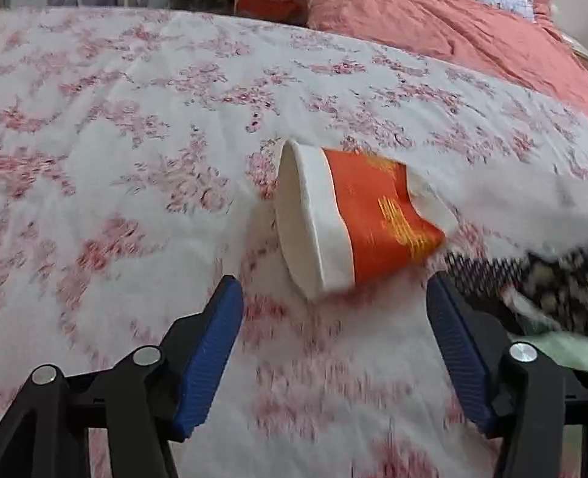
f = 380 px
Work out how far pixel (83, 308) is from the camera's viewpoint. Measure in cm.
16.1
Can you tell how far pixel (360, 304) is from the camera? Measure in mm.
187
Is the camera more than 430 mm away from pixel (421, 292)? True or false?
false
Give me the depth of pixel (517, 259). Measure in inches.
8.6
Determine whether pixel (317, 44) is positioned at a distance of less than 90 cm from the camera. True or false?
true
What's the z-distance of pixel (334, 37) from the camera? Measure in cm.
36.8
